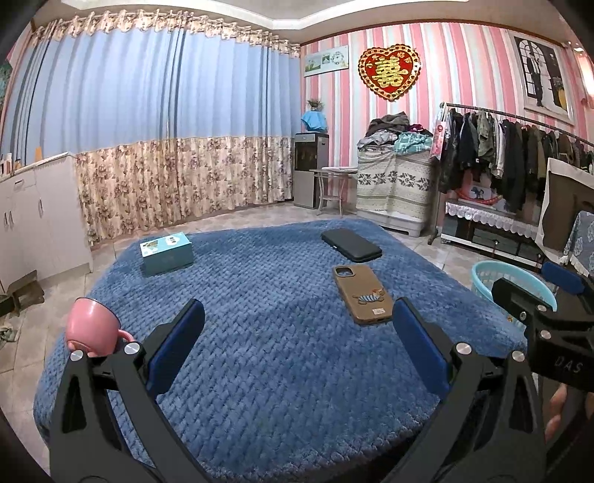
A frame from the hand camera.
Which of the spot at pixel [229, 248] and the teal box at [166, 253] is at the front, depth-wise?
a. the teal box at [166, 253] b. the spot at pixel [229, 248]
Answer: a. the teal box at [166, 253]
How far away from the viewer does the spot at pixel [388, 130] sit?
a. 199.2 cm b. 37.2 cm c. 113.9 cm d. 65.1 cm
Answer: a. 199.2 cm
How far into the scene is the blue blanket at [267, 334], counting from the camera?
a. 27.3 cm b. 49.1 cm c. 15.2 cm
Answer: a. 27.3 cm
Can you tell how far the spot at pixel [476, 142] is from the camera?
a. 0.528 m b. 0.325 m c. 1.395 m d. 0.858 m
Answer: c. 1.395 m
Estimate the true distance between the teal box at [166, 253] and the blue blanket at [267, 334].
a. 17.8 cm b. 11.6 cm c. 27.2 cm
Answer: c. 27.2 cm
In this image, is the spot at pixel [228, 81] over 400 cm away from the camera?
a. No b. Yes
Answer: a. No
